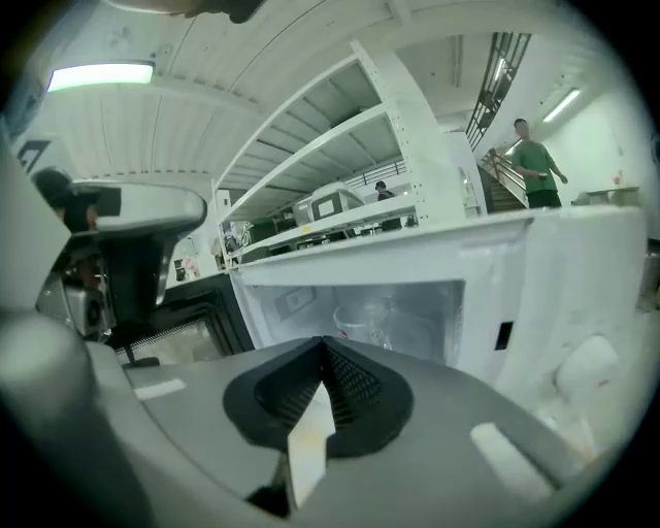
Query: Point (x=199, y=203) and point (x=207, y=166): which of them is farther from the lens?
Result: Seen from the camera, of point (x=199, y=203) and point (x=207, y=166) the further one is point (x=207, y=166).
Query: Identify whichever of point (x=218, y=134) and point (x=211, y=230) lies farther from the camera.
Result: Between point (x=218, y=134) and point (x=211, y=230), the one lying at greater depth is point (x=211, y=230).
Query: Which is closer to the camera if you compare point (x=236, y=157) and point (x=202, y=261)?
Result: Of point (x=236, y=157) and point (x=202, y=261), the lower depth value goes to point (x=236, y=157).
